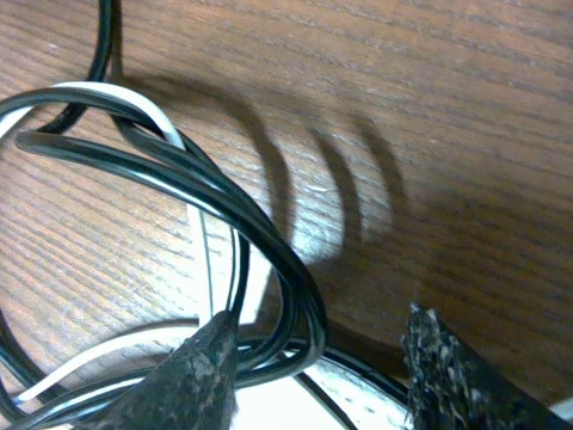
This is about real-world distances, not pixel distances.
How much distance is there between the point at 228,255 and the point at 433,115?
67mm

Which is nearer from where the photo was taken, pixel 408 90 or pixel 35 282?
pixel 408 90

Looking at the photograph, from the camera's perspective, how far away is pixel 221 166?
0.113m

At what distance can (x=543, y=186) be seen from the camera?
83 mm

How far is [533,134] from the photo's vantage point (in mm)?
83

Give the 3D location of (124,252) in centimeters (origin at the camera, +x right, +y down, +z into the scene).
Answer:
(-5.2, 1.2, 12.9)

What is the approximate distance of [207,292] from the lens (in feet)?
0.372

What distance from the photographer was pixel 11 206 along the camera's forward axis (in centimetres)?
14.8

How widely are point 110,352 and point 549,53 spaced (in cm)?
15.3

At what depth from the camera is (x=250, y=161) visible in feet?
0.361

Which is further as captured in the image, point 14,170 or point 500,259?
point 14,170

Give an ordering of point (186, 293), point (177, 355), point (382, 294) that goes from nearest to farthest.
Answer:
point (177, 355)
point (382, 294)
point (186, 293)

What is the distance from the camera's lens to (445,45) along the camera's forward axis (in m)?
0.089

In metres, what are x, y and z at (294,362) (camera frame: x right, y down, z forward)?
(0.002, 0.039, 0.102)

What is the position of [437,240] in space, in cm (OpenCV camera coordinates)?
(3.7, 0.6, 9.2)

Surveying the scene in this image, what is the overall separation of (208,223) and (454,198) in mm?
69

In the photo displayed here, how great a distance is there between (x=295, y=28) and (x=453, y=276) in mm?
76

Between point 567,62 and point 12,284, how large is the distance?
0.187m

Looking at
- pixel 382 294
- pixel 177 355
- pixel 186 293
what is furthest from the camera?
pixel 186 293

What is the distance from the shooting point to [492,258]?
0.087m

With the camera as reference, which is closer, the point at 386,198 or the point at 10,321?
the point at 386,198

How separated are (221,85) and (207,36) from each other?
15mm

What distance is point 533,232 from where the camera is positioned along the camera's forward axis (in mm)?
84
